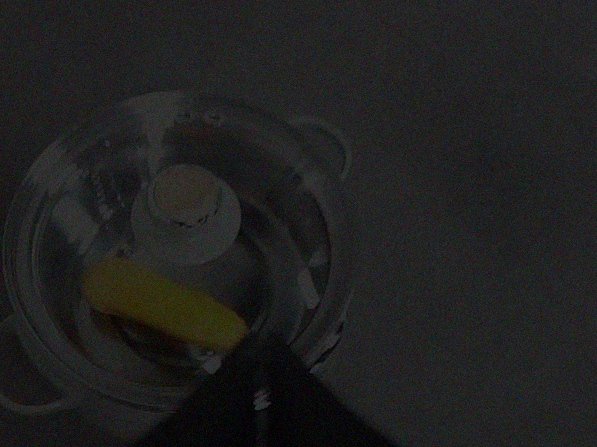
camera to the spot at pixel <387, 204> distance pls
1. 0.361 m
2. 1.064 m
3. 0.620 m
3

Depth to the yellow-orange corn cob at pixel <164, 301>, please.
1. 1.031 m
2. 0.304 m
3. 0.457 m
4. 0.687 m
3

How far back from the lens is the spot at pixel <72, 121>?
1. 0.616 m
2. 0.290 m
1

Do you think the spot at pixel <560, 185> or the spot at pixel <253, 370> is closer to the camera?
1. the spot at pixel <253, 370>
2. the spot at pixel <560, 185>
1

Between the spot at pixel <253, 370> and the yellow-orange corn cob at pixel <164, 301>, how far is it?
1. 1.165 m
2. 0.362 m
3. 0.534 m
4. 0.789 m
2

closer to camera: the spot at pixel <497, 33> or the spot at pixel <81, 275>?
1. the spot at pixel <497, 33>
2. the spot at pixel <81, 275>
2

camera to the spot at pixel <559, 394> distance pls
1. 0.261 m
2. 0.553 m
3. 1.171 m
2

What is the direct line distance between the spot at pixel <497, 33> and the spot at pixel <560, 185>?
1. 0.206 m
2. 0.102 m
1

